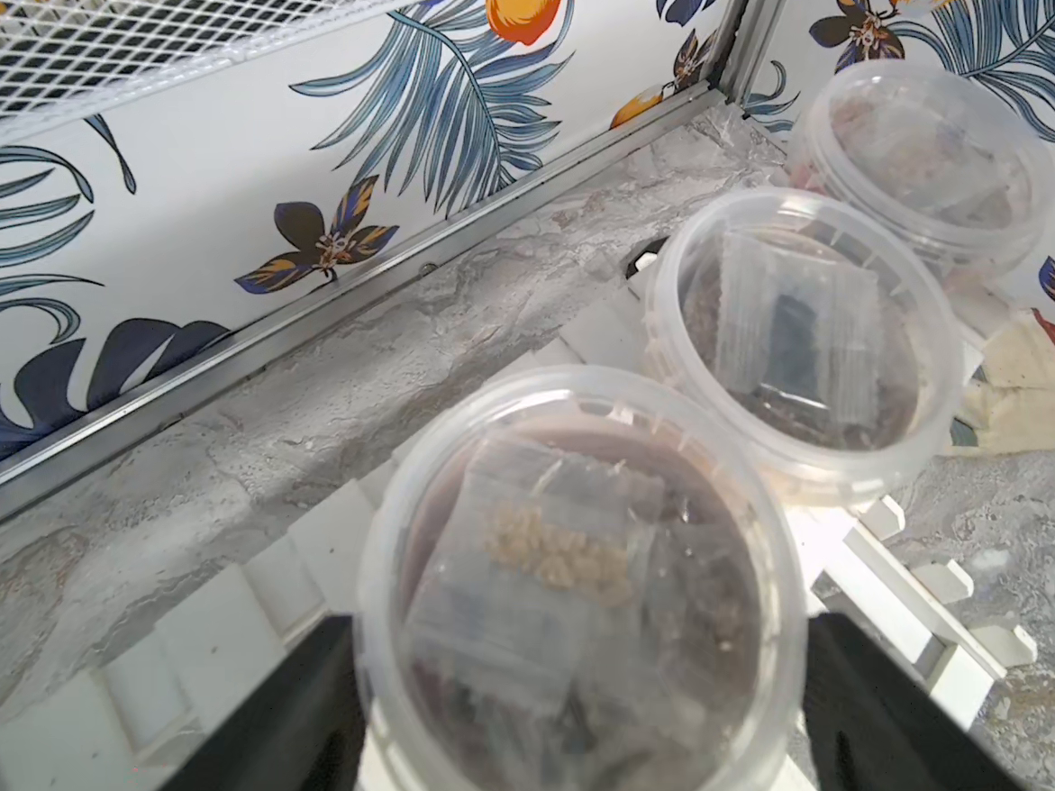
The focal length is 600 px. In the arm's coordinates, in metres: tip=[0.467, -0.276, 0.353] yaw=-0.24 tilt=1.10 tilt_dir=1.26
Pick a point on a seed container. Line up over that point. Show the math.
Seed container: at (559, 513)
Where the gripper would land: (587, 652)
Offset right in the picture ≈ -0.006 m
Offset up in the picture ≈ 0.019 m
Picture right, in the arm's axes = (cos(yaw), sin(yaw)) = (cos(-0.24), sin(-0.24)) = (0.971, -0.238)
Picture up, in the arm's axes = (-sin(yaw), cos(yaw)) = (0.238, 0.971)
Move = offset right × picture right + offset up × picture up = -0.006 × (0.971, -0.238) + 0.019 × (0.238, 0.971) = (-0.001, 0.020) m
Goal = tip + move = (0.467, -0.276) + (-0.001, 0.020) = (0.466, -0.256) m
Distance to move = √((-0.001)² + 0.020²) = 0.02002 m
Lined up to begin with (within 0.02 m)? 0.02002 ≥ 0.02, so no
